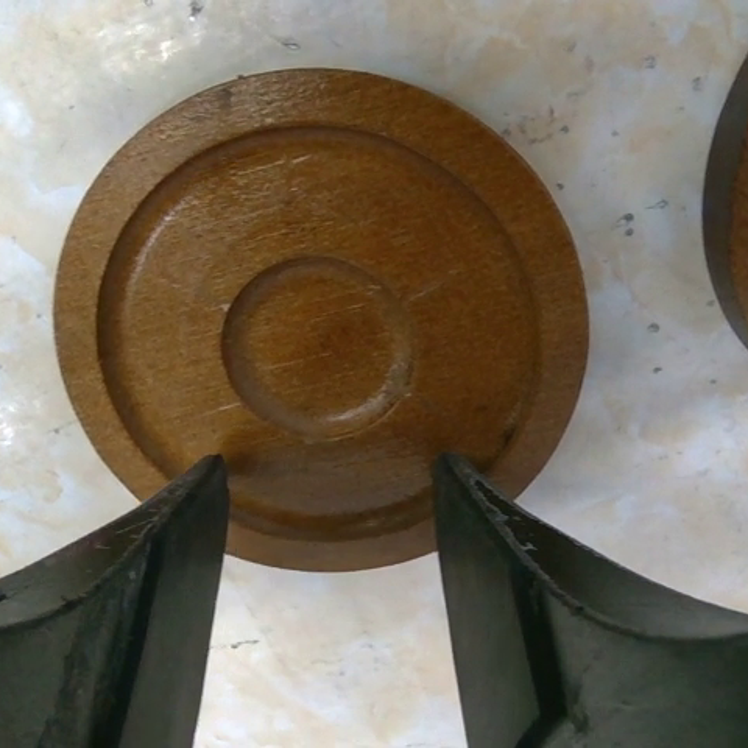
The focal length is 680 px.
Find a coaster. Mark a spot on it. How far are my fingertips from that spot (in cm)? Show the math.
Where the fingertips would meet: at (330, 471), depth ≈ 14.9 cm
Coaster: at (321, 296), depth ≈ 14.0 cm
Forward = object depth - fingertip depth = 14.0 - 14.9 = -0.9 cm
Right of the fingertips ≈ -0.2 cm
Down from the fingertips ≈ -3.7 cm
Straight-line distance = √(forward² + right² + down²) = √((-0.9)² + (-0.2)² + (-3.7)²) = 3.8 cm
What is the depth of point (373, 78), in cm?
12.1
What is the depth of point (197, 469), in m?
0.13
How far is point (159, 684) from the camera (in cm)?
8.9
